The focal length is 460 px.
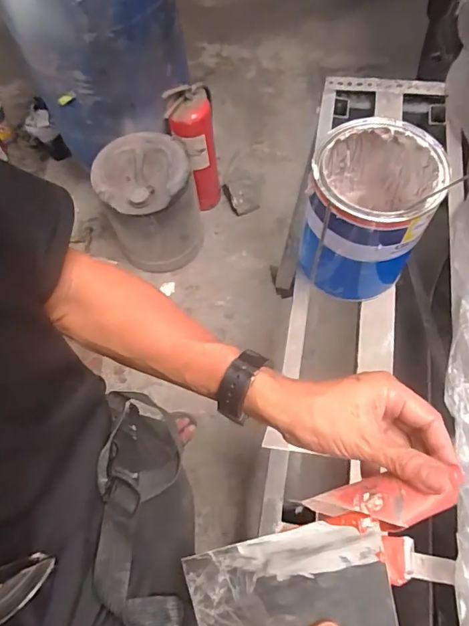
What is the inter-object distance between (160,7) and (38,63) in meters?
0.39

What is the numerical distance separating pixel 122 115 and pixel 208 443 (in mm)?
1074

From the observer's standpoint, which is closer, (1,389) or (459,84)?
(1,389)

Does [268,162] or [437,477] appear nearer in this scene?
[437,477]

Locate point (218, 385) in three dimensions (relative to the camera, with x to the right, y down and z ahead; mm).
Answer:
(-13, 59, 371)

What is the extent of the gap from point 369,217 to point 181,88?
1104mm

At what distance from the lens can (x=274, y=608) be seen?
310 mm

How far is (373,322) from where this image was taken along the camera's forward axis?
0.70m

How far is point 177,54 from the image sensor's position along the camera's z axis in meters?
1.37

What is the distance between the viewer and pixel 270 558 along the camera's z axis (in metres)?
0.33

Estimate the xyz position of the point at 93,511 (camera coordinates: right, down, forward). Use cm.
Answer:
(-9.7, 13.6, 31.4)

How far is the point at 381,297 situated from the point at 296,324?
0.14 meters

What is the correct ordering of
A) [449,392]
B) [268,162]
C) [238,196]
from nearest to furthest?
[449,392] < [238,196] < [268,162]

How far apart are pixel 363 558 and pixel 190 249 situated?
1489mm

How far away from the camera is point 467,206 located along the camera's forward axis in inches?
28.99

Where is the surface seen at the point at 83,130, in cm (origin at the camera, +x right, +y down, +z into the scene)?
(-49.3, -59.5, 149.4)

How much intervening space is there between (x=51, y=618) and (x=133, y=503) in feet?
0.31

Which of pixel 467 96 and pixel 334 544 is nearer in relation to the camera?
pixel 334 544

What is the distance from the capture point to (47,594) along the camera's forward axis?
0.861 ft

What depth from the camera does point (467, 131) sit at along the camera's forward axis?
813 millimetres

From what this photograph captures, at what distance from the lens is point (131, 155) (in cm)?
148.6

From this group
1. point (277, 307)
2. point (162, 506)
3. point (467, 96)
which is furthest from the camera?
point (277, 307)

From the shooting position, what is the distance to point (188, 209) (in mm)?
1497
